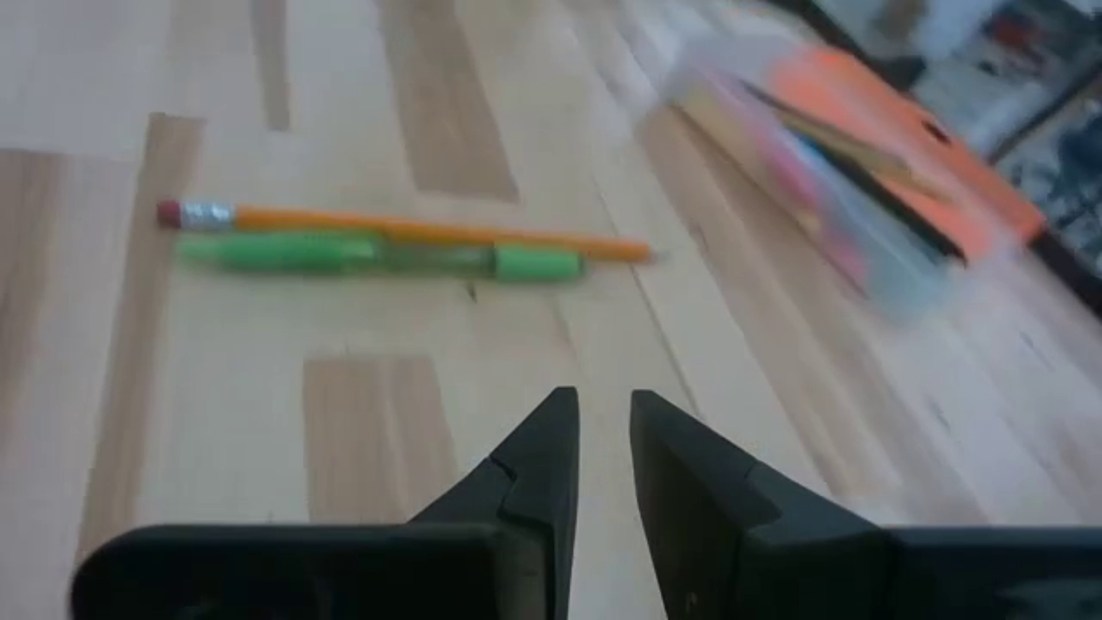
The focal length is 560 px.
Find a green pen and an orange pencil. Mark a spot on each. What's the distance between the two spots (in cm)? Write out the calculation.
Green pen: pixel (307, 252), depth ≈ 17.0 cm
Orange pencil: pixel (190, 216), depth ≈ 16.5 cm
Difference in the image plane ≈ 3.4 cm
Depth difference = 17.0 − 16.5 = 0.5 cm
Distance = √(difference in the image plane² + depth difference²) = √(3.4² + 0.5²) = 3.4 cm
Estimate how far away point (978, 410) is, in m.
0.286
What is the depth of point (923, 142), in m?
0.474
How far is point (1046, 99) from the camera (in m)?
3.267
